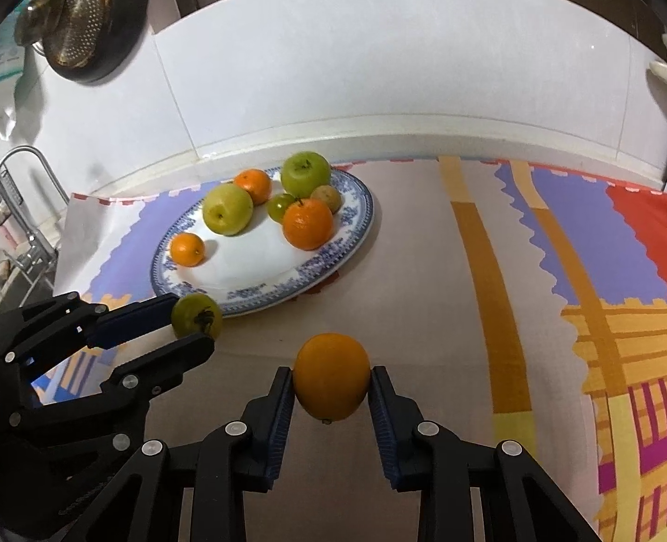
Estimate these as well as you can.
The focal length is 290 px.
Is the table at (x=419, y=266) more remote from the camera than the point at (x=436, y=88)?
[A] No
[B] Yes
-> [A] No
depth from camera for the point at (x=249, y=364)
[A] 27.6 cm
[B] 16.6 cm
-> [B] 16.6 cm
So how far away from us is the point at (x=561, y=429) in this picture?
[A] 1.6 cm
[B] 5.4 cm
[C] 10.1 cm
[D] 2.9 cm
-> [C] 10.1 cm
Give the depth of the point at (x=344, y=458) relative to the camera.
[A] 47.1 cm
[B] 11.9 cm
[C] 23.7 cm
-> [B] 11.9 cm
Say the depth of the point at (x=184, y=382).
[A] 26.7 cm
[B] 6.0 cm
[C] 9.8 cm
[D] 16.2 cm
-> [D] 16.2 cm
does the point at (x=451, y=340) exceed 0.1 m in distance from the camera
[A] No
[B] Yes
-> [B] Yes
